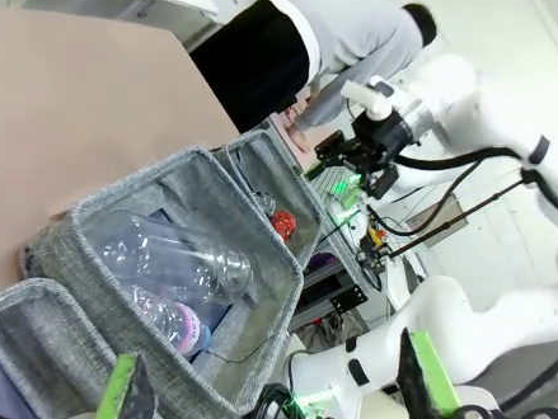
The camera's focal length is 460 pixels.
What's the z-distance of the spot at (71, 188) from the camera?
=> 46.4 centimetres
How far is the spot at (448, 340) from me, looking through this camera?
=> 72.9 centimetres
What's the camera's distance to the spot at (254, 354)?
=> 45.8 centimetres
